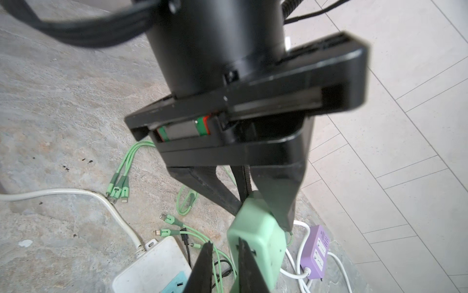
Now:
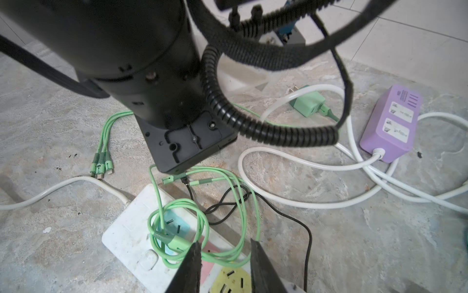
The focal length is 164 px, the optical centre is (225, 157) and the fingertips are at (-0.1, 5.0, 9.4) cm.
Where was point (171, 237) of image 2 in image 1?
out of view
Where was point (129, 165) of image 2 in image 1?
[143, 201]
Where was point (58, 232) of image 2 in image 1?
[40, 251]
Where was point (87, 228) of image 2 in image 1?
[79, 259]
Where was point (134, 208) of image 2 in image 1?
[153, 258]
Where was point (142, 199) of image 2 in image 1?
[162, 250]
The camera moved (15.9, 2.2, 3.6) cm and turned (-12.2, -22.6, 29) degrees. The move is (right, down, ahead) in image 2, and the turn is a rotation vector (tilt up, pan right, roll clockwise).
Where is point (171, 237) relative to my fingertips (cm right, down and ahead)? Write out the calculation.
In image 1: out of view, so can't triangulate
Depth by eye ≈ 17.1 cm
Right of the camera ≈ -5.6 cm
Down from the camera ≈ 7.7 cm
From the fingertips = (right, down, depth) - fingertips = (-5.6, 7.7, 17.1) - (-0.1, 5.0, 9.4) = (-5.5, 2.7, 7.7) cm
Between the fingers? no
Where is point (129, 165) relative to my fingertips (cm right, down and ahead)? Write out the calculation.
In image 1: (143, 201)
Lens distortion: small
With the camera's turn undone = (143, 201) rotated by (12.2, 22.6, -29) degrees = (232, 179)
Parallax in x = 232 - 129 = 103 px
Pixels from centre = 232 - 225 = 7 px
Depth = (focal length × move right - pixels from centre × move ahead) / parallax = (164 × 15.9 - 7 × 3.6) / 103 = (2607.6 - 25.2) / 103 = 2582.4 / 103 = 25.1 cm
Right of the camera ≈ -14.6 cm
Down from the camera ≈ 1.1 cm
From the fingertips = (right, down, depth) - fingertips = (-14.6, 1.1, 25.1) - (-0.1, 5.0, 9.4) = (-14.5, -3.9, 15.7) cm
Between the fingers? no
